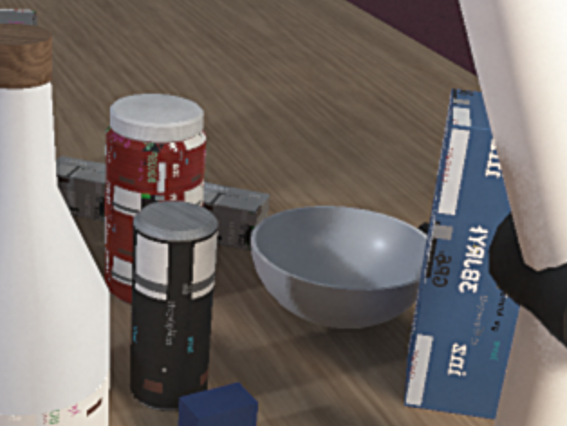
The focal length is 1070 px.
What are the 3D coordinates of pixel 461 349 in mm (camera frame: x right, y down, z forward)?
(119, 91, 714)

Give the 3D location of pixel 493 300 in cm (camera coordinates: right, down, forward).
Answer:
(13.6, 5.7, 69.7)

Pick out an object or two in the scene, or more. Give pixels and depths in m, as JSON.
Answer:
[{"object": "bowl", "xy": [340, 262], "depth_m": 0.900}, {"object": "box", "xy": [459, 278], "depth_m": 0.694}, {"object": "block", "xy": [217, 423], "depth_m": 0.654}]

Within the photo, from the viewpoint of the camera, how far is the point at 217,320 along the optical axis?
0.824 meters

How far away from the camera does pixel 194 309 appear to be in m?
0.677

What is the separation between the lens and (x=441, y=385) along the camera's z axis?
72.7 cm

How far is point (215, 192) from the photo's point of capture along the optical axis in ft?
3.125

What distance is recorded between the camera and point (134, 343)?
0.696 metres

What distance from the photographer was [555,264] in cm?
53.7

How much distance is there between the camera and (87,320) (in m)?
0.444

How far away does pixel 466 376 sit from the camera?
722mm
